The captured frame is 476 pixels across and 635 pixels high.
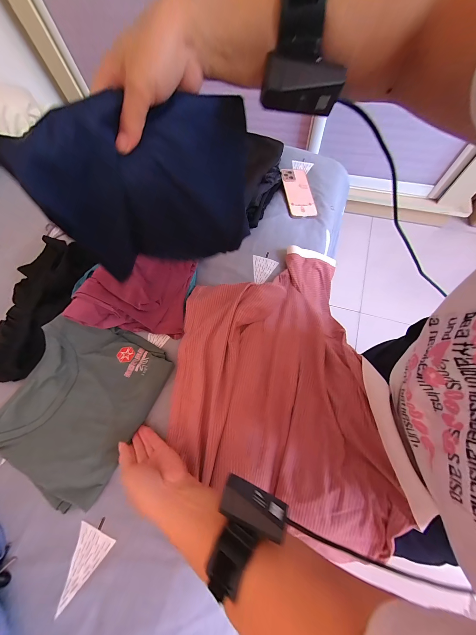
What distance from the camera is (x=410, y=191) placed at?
1.065m

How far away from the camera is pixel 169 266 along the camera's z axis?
0.468 metres

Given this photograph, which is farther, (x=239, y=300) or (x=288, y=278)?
(x=288, y=278)

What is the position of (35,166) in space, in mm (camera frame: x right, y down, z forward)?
(-170, -127, 184)

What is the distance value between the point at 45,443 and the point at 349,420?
516mm

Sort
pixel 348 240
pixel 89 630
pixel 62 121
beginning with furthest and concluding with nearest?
pixel 348 240 > pixel 89 630 > pixel 62 121

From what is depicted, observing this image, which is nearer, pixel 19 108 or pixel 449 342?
pixel 449 342

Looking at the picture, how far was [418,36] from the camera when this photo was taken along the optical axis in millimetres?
175

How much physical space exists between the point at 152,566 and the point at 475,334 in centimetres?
48.9

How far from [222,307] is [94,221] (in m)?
0.242

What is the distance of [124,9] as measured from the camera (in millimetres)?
842

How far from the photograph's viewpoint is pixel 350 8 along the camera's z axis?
16.7 cm

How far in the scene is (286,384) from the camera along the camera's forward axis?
1.426 feet

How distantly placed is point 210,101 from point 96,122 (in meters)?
0.115

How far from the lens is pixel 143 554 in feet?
1.048

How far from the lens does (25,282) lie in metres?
0.472

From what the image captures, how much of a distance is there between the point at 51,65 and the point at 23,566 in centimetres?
180.3

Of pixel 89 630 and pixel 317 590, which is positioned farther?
pixel 89 630

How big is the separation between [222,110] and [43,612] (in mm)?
674

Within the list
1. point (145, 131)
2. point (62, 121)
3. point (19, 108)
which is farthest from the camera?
point (19, 108)

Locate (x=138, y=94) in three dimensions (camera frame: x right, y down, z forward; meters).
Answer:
(-0.088, -0.196, 0.194)

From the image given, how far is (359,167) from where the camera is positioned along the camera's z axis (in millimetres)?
1099

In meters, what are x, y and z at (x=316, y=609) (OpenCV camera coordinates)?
(0.067, 0.251, 0.190)
